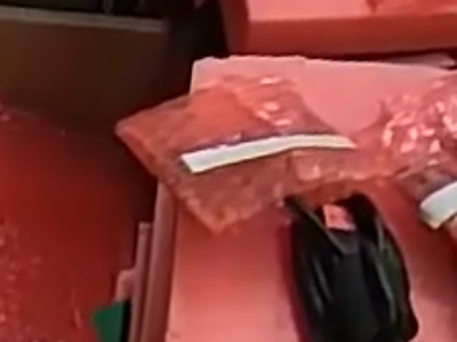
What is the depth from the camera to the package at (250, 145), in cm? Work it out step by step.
Edges: (116, 131), (386, 174)
Actual size parallel to the image plane ≈ 10.1 cm
Apparent size = √((386 - 116)² + (174 - 131)²) = 273 px
Focal length ≈ 1310 px
Distance = focal length × actual size / apparent size = 1310 × 10.1 / 273 = 48.5 cm
